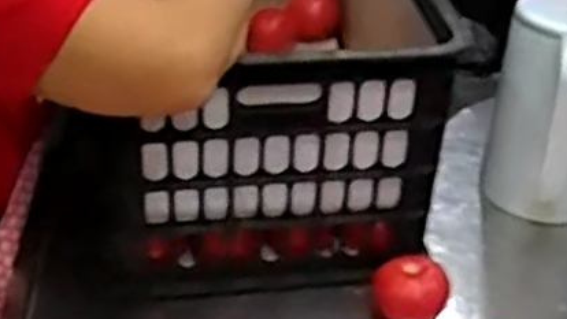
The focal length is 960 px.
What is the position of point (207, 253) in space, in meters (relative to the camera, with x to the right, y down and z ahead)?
(-0.073, 0.091, 0.912)

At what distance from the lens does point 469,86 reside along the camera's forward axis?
126.2 centimetres

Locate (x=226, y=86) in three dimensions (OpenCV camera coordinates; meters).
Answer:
(-0.047, -0.060, 0.794)

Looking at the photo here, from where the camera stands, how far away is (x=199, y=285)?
3.004ft

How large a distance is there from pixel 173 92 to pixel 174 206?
0.562 feet

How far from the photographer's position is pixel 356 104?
32.81 inches

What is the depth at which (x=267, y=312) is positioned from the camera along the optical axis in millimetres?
922

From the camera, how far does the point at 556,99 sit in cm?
92.3

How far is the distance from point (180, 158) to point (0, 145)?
16.9 centimetres

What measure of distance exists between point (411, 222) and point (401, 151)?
9.0 centimetres

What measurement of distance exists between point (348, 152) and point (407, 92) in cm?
7.7

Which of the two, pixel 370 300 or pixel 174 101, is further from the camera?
pixel 370 300

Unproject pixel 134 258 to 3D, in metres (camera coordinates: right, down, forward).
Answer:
(-0.141, 0.093, 0.897)

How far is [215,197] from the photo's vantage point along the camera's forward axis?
0.87m

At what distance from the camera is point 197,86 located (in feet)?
2.38

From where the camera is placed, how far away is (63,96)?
72.1 centimetres

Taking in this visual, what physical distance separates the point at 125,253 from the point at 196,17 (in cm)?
28.0

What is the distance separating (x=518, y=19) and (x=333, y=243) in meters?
0.29

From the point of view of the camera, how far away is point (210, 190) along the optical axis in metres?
0.87
